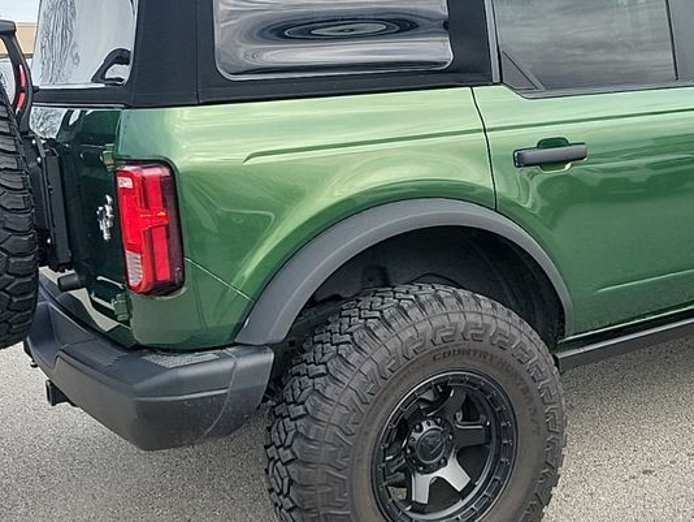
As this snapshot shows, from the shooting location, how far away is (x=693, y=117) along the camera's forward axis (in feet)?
10.2

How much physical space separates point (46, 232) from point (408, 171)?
108cm

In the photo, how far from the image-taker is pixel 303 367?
8.45 ft

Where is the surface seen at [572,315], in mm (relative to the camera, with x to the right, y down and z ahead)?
(709, 172, 2991)

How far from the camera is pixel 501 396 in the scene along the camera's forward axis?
2692mm

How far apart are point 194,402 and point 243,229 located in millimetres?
443

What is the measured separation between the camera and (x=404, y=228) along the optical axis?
2.60 m

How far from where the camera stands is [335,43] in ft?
8.82

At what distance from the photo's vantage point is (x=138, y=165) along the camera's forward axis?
2412mm

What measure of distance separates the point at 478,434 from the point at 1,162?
4.86 ft

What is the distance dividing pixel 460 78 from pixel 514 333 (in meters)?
0.77

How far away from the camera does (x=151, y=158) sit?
239cm

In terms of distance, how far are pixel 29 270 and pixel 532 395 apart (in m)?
1.41

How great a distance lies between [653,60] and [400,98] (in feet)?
3.38

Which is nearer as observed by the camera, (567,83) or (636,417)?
(567,83)

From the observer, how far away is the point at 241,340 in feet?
8.30

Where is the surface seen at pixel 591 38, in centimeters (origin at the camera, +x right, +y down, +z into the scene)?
(80, -73, 309)

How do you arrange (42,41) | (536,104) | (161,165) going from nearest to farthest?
(161,165) < (536,104) < (42,41)

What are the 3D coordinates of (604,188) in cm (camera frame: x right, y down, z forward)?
(80, -23, 293)

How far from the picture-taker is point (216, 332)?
2510 millimetres

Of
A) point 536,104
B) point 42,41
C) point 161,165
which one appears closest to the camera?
point 161,165

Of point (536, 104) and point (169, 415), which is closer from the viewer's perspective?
point (169, 415)

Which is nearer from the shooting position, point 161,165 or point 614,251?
point 161,165
